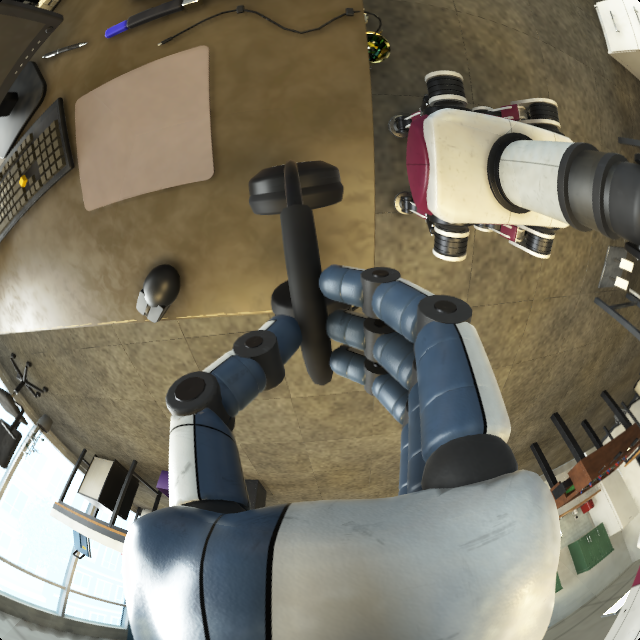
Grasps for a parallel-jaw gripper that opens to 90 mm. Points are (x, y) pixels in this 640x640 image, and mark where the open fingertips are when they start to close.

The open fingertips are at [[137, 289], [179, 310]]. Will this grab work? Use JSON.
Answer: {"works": true}

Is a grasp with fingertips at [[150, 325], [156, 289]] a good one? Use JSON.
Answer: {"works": false, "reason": "finger_hits_object"}

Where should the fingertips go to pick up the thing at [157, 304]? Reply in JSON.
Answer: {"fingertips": [[141, 279], [179, 306]]}

